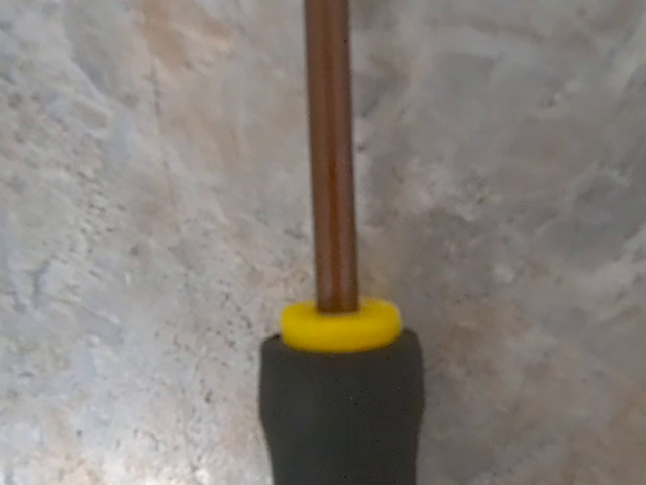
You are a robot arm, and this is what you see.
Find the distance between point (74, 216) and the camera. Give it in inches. 3.6 in
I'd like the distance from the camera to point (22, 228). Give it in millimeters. 93 mm
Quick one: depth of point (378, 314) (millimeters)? 78 mm
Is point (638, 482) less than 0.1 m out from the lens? yep
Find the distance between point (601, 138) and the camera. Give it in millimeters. 76 mm
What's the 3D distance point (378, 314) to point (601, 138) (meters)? 0.032 m
